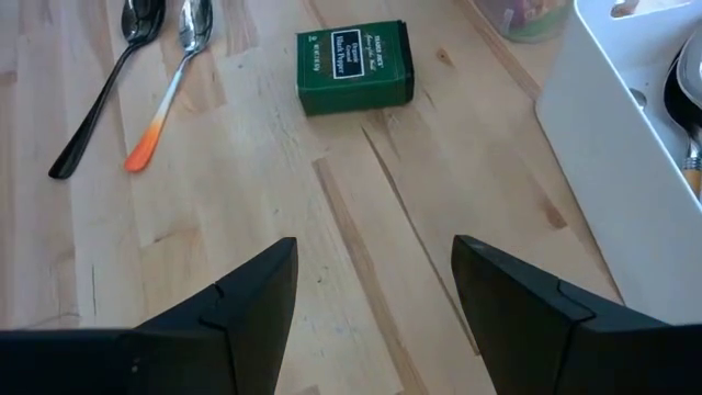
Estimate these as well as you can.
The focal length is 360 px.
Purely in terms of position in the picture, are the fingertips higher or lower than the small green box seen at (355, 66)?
lower
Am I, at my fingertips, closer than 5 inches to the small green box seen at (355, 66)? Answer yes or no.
no
